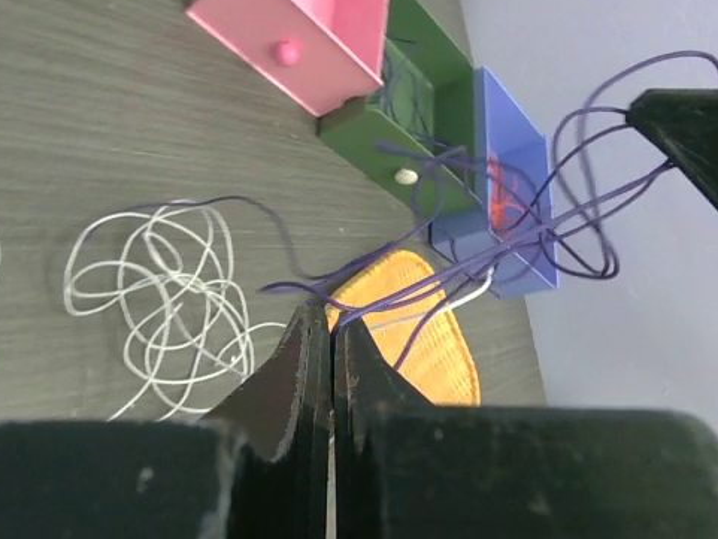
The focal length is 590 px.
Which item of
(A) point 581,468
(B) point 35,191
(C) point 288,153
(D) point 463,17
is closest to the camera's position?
(A) point 581,468

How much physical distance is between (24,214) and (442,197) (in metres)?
0.394

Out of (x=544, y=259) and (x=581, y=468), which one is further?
(x=544, y=259)

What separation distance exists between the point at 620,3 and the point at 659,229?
12.05 inches

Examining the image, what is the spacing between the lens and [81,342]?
31.9 cm

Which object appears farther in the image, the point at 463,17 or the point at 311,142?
the point at 463,17

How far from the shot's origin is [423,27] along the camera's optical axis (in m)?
0.640

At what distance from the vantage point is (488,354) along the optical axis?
2.253ft

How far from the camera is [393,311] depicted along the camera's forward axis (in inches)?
21.25

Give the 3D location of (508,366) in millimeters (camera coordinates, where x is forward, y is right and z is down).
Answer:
(722, 181, 118)

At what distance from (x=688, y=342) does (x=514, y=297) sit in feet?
0.703

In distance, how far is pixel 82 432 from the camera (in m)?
0.034

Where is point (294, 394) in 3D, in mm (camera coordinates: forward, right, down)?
(90, -10, 19)

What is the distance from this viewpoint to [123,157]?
0.365 meters

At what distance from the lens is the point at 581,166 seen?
0.807m

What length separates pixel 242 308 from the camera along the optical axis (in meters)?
0.415

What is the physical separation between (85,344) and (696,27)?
77.7 cm

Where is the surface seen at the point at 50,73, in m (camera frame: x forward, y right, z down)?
(0.337, -0.183, -0.116)

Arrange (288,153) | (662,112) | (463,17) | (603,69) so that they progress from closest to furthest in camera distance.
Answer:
1. (662,112)
2. (288,153)
3. (603,69)
4. (463,17)

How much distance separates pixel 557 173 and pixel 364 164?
38.5cm

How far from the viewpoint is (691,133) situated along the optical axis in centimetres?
21.7

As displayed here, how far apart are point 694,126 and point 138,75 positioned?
33.0 cm
